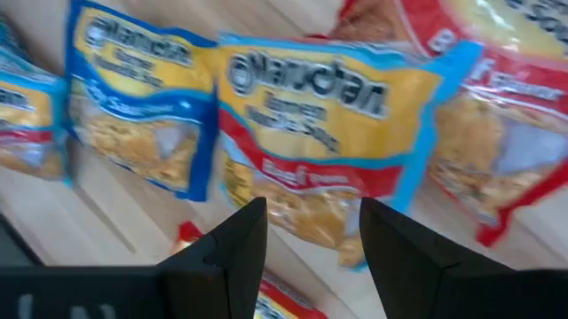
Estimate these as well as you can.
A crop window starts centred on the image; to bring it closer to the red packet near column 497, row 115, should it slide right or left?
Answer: right
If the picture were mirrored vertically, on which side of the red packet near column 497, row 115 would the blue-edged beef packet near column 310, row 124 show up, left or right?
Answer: left
